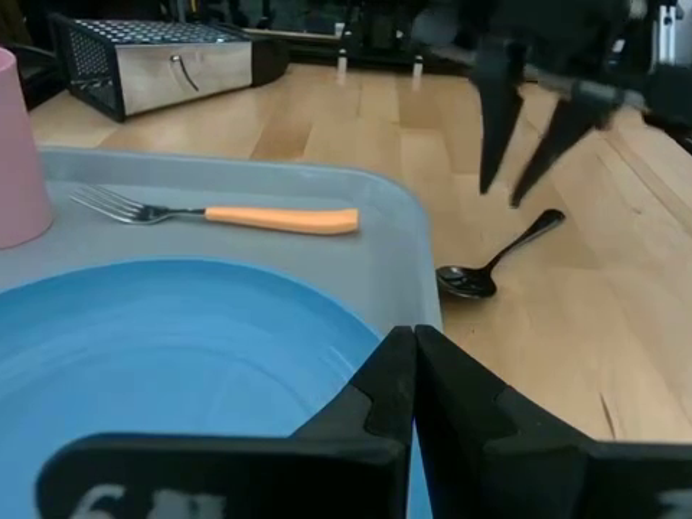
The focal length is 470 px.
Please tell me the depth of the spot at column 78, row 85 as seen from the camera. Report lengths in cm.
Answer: Depth: 51.9 cm.
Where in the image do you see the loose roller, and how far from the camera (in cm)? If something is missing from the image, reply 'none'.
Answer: none
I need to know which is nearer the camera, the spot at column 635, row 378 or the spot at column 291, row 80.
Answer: The spot at column 635, row 378 is closest.
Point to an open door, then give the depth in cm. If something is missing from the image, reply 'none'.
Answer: none
